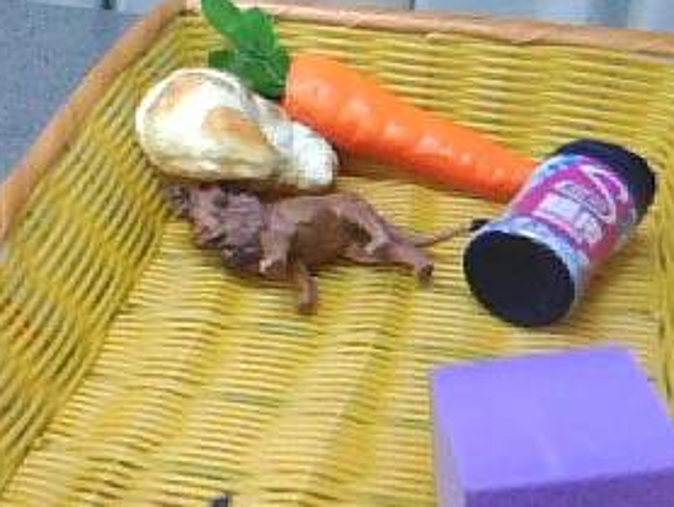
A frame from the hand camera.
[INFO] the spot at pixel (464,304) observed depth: 51.2 centimeters
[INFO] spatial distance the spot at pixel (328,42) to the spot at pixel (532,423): 30.2 centimeters
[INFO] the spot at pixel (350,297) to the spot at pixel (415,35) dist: 15.3 centimeters
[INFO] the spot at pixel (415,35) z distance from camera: 59.5 centimeters
